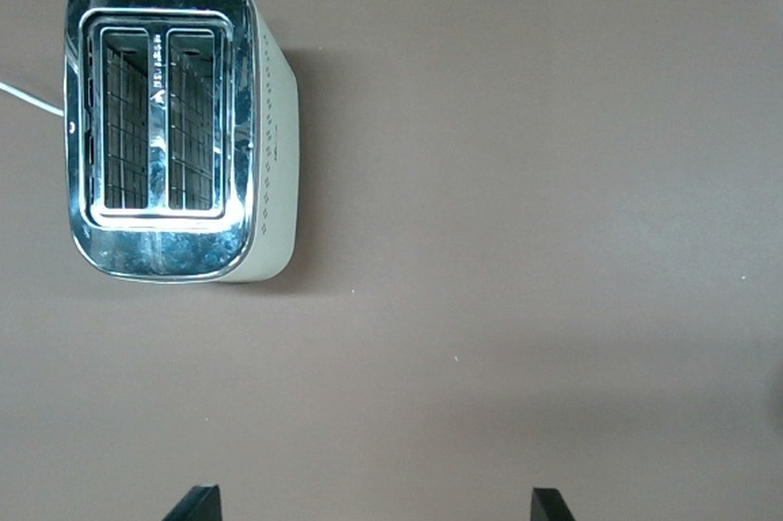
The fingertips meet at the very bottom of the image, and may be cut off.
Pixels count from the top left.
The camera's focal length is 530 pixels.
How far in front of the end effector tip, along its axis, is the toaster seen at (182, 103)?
Approximately 0.294 meters.
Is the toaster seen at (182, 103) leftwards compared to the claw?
yes
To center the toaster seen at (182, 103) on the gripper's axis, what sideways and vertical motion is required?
Left by 0.180 meters and up by 0.219 meters.
